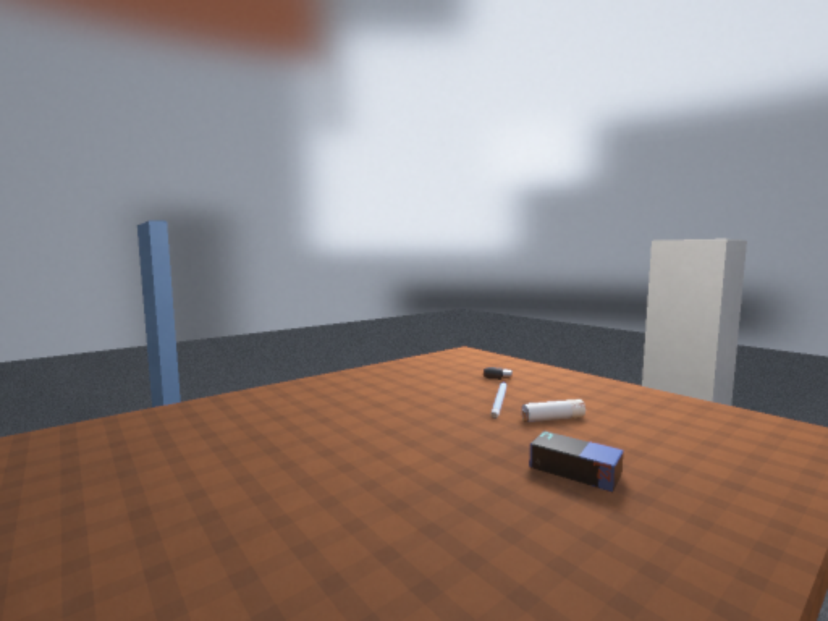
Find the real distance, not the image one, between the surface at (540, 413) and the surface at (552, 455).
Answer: 10.4 cm
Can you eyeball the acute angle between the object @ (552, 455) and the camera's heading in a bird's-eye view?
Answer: 53 deg
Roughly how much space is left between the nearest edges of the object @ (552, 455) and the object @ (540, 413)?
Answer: 6.3 cm
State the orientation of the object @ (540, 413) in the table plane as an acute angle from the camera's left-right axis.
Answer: 13 deg
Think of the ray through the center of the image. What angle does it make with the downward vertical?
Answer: 83 deg
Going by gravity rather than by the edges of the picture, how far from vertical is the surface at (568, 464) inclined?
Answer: 0 deg
